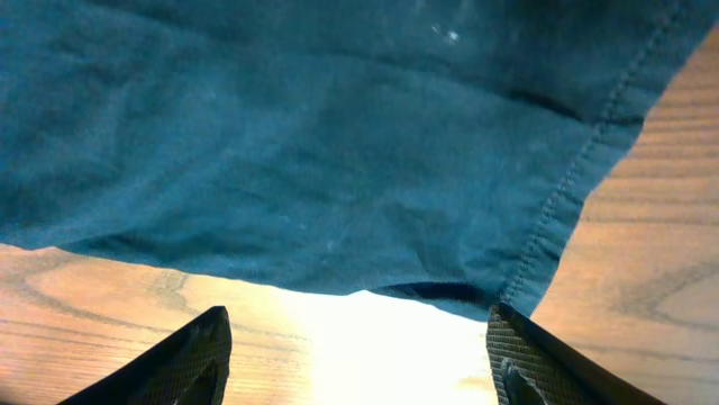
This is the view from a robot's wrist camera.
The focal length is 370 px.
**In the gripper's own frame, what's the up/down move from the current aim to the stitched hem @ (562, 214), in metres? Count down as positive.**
-0.010

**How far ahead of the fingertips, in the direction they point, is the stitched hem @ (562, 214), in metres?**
0.051

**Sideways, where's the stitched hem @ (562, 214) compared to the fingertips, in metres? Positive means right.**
0.077

